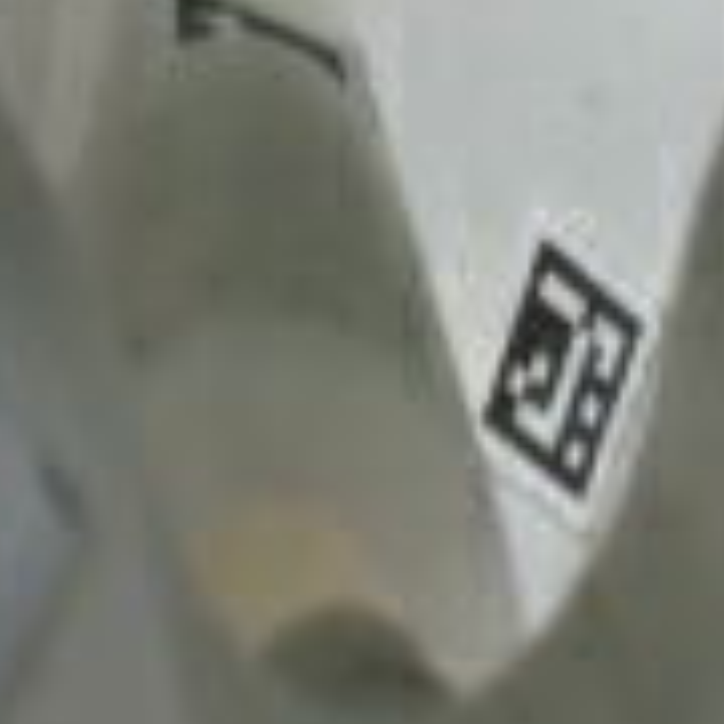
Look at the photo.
What's the range from the camera to the point at (583, 12)? (in millimeters)
Answer: 194 millimetres
Which is farther out, the point at (301, 422) or the point at (285, 84)?
Answer: the point at (285, 84)
I'd like to know the distance between the point at (478, 357) and the point at (357, 366). (in millimeters)
Answer: 112 millimetres
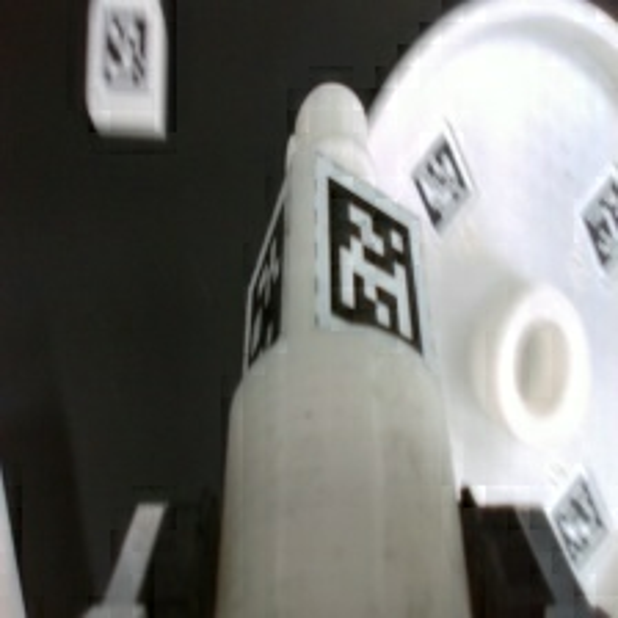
What's the range from the camera to the point at (453, 329)? (in millimeters)
Answer: 215 millimetres
I'd like to know the distance between the point at (230, 390) and the point at (191, 313). (in millimeters)
Answer: 29 millimetres
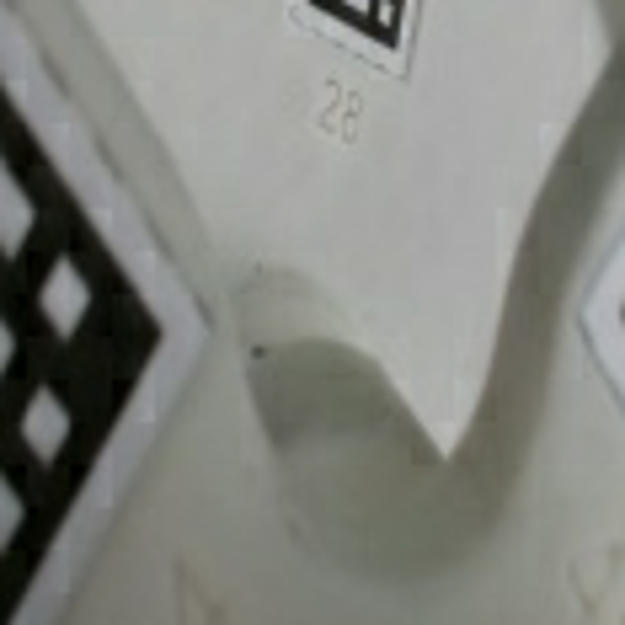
What's the range from the camera to the point at (536, 82)? (in millimeters)
Answer: 210 millimetres
I'd like to know the distance between the point at (478, 8) and the point at (568, 61). (in millimeters)
Answer: 25 millimetres
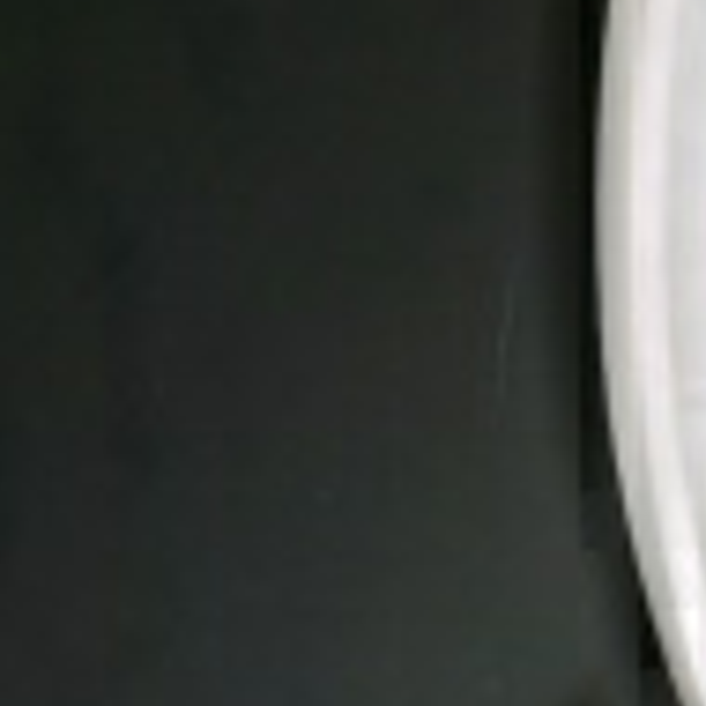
What's the range from the camera to the point at (360, 375)? (in millimeters)
Answer: 220 millimetres
I'd like to know the distance between the point at (457, 144) and the point at (92, 650). (in millimeters)
Answer: 86 millimetres
